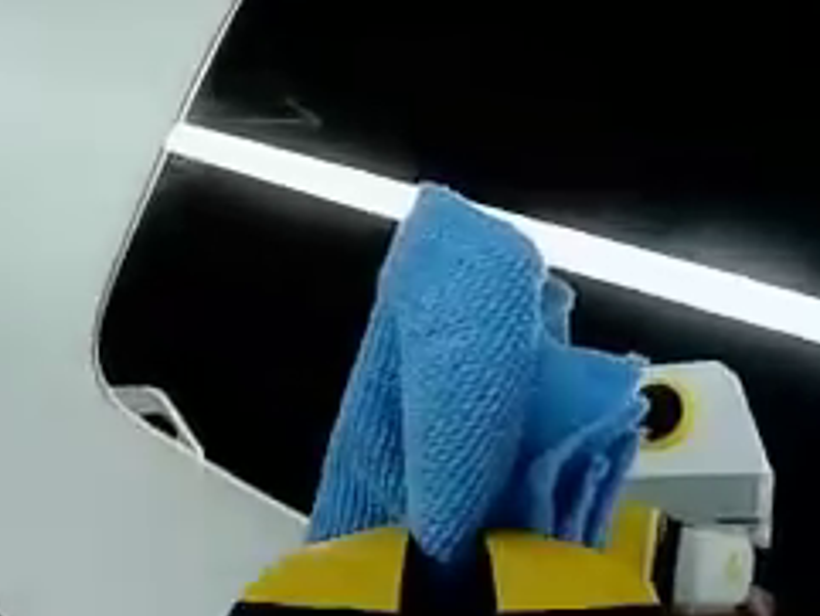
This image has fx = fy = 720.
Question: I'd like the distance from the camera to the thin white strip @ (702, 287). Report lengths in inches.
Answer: 5.0 inches

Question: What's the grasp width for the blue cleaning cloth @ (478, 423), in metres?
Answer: 0.047 metres

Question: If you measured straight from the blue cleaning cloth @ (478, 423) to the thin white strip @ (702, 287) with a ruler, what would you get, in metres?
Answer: 0.056 metres

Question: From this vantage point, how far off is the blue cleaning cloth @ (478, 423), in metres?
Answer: 0.098 metres

